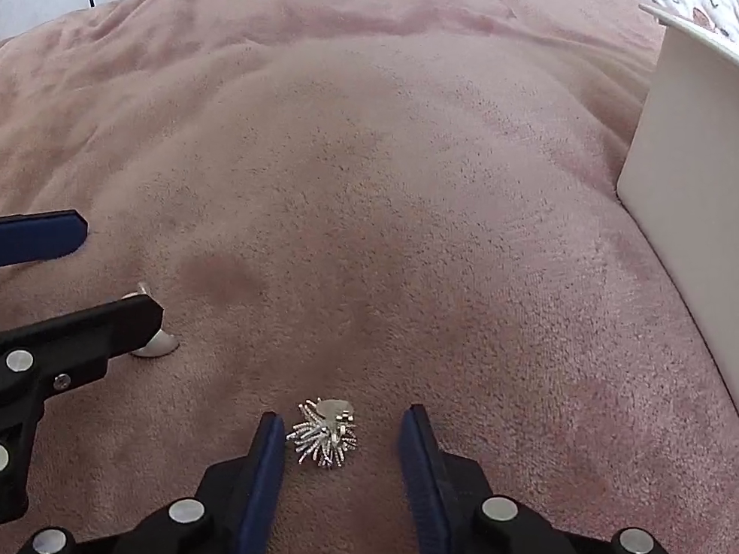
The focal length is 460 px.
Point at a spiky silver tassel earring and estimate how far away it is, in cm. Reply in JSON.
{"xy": [322, 437], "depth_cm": 11.7}
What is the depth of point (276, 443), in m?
0.10
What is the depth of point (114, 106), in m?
0.21
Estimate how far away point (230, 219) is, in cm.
16.4
